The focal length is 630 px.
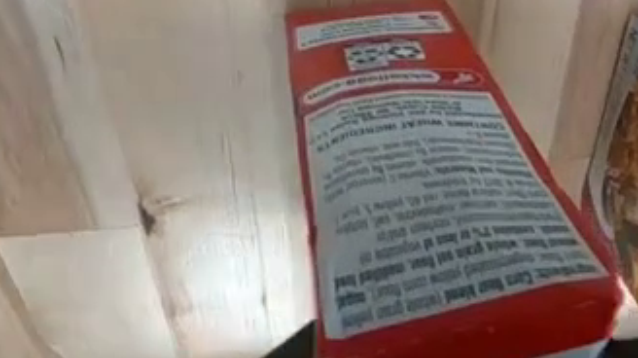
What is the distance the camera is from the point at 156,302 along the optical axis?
22.4cm

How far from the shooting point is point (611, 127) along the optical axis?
0.625 feet

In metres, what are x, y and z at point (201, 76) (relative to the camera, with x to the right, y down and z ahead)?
(-0.031, -0.027, 0.179)

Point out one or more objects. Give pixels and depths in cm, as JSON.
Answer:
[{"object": "red cereal box", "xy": [438, 197], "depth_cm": 8.7}]

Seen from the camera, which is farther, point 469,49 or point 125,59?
point 125,59

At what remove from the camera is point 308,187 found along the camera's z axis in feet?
0.32

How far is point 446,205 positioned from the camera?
0.09m

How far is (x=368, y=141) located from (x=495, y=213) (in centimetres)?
2.8

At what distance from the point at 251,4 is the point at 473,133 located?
0.289 ft

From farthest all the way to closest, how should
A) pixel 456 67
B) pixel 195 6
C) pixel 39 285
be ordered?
pixel 39 285 > pixel 195 6 > pixel 456 67

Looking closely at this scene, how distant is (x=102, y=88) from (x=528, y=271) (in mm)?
138

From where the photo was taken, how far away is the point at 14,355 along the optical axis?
232 mm

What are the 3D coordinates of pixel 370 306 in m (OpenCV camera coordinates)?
(0.006, 0.015, 0.073)

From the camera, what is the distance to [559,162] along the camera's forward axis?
20.6 centimetres

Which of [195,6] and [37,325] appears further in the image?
[37,325]

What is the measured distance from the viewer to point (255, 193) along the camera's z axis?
0.20 metres

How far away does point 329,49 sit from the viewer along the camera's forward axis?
13.8 centimetres

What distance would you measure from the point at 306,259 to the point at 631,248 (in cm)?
10.6
